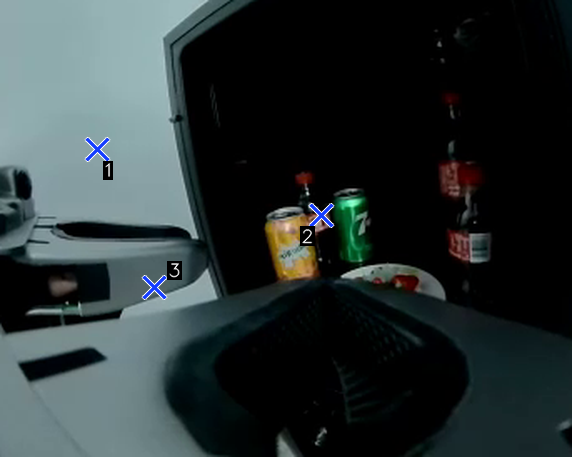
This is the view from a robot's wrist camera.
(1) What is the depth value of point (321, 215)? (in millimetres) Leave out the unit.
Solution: 390
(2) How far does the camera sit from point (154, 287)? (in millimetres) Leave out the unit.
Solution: 145
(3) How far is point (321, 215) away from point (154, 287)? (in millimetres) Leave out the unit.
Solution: 282
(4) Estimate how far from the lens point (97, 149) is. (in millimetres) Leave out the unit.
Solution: 458
